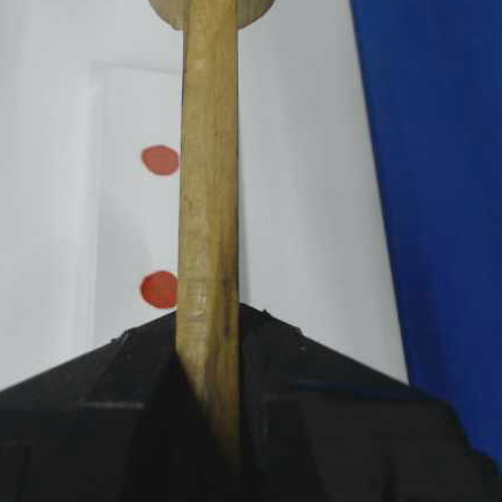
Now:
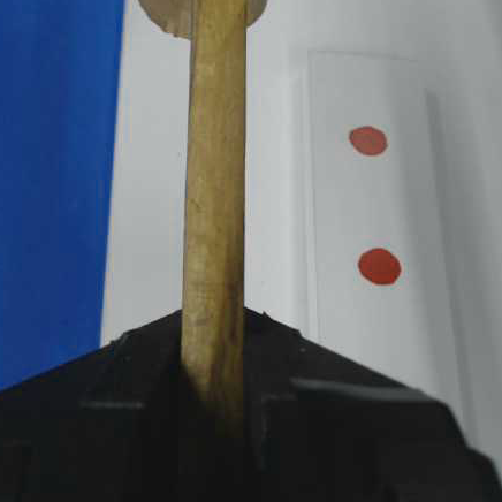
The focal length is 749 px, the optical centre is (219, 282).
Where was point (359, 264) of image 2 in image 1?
[142, 287]
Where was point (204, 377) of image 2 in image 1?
moved
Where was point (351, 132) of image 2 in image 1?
[144, 151]
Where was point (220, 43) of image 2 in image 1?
moved
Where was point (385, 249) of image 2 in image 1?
[169, 271]
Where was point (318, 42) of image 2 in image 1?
[120, 55]
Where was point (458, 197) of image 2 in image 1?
[252, 218]
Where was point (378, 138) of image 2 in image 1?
[170, 158]
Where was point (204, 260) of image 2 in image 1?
moved
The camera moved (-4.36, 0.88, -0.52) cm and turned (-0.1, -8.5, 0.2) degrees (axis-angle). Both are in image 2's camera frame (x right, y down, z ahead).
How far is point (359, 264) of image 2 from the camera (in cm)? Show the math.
In image 1: (142, 287)
Lens distortion: small
Without the rotation = (142, 287) rotated by (0.1, 8.5, -0.2) degrees = (253, 286)
Shift in x = 253 - 359 = -106 px
Pixels from centre = 253 - 219 = 34 px
Depth = (focal length * move right - pixels from centre * move ahead) / shift = (749 * (-4.36) - 34 * (-0.52)) / (-106) = (-3265.64 - (-17.68)) / (-106) = -3247.96 / (-106) = 30.6 cm
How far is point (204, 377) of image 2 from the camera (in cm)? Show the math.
In image 1: it moved, so can't triangulate
Estimated depth: about 12.5 cm
